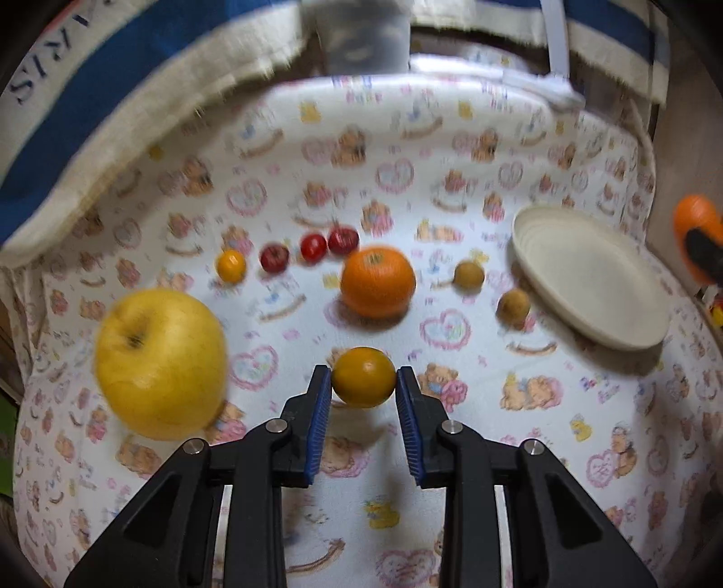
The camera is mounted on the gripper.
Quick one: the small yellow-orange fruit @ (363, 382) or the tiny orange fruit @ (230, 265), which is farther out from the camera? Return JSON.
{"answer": "tiny orange fruit"}

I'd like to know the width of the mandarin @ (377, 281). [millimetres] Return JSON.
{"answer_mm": 50}

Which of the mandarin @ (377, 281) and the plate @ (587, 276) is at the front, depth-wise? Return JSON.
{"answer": "mandarin"}

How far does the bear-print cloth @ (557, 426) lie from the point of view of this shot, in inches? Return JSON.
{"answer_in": 5.0}

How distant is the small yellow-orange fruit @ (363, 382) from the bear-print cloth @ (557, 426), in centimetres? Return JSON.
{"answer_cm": 13.0}

